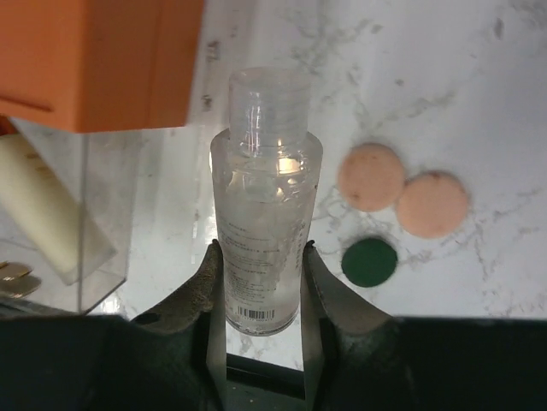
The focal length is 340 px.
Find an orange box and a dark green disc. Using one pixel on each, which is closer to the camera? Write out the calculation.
Orange box: pixel (88, 66), depth ≈ 17.6 cm
Dark green disc: pixel (369, 261), depth ≈ 31.7 cm
Depths: 17.6 < 31.7
Closer: orange box
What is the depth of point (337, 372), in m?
0.060
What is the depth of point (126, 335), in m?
0.041
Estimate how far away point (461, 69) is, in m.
0.272
